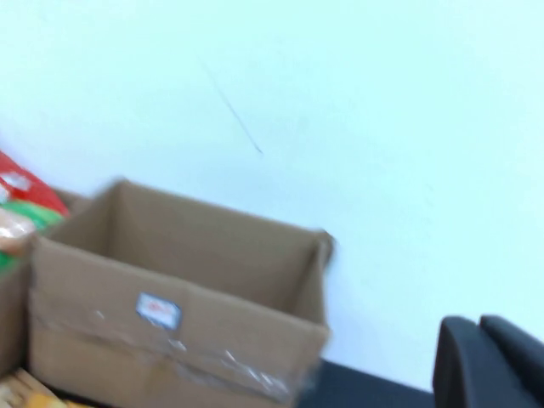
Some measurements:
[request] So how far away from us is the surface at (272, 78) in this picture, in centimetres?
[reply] Roughly 56.0cm from the viewpoint.
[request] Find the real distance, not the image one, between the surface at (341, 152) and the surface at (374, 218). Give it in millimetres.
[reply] About 91mm apart.
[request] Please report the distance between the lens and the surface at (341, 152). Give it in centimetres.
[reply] Estimated at 58.4cm.
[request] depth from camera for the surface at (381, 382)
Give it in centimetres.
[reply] Roughly 70.5cm.
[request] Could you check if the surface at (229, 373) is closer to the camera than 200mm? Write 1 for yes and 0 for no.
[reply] 0
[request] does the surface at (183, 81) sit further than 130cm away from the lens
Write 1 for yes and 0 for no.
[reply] 0
